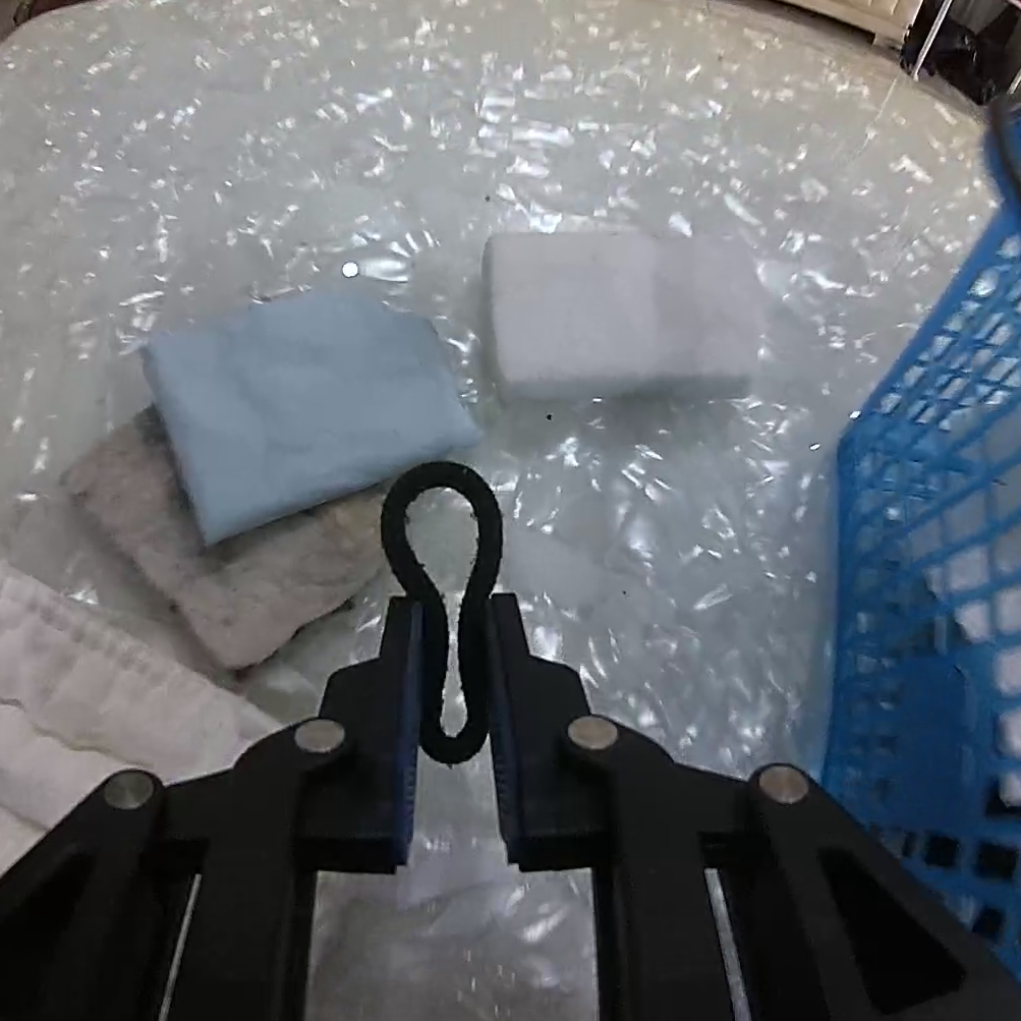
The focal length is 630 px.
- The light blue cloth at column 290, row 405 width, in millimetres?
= 84
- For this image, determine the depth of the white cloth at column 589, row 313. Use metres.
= 0.176
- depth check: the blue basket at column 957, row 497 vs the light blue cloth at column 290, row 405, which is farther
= light blue cloth
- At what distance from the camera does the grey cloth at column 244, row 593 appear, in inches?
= 6.0
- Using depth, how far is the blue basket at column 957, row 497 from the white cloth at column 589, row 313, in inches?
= 4.5
